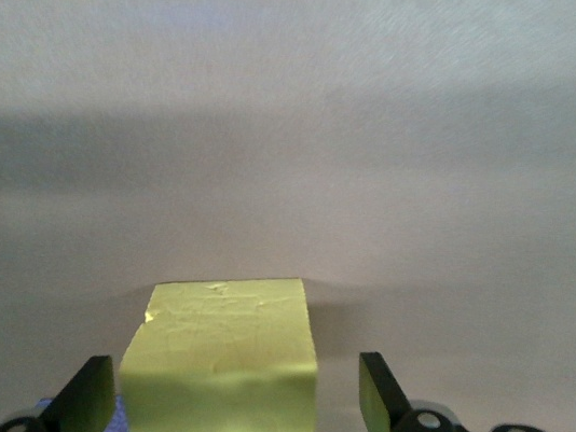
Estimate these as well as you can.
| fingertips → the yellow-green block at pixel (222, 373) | 4 cm |
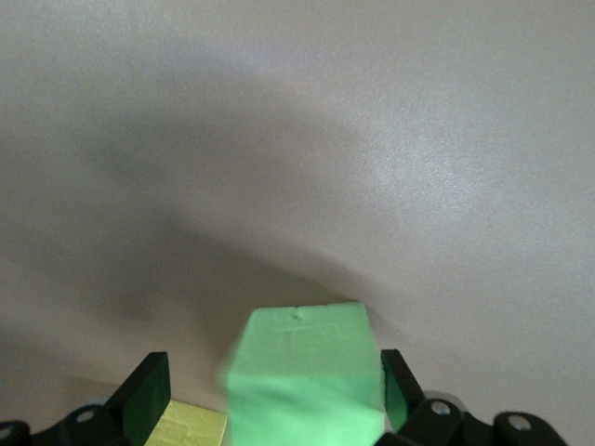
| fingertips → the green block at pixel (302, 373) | 4 cm |
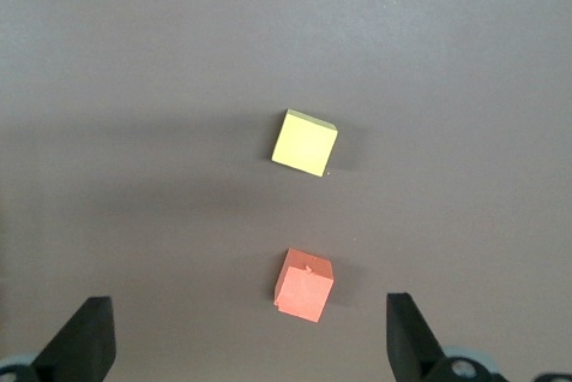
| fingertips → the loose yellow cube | 38 cm |
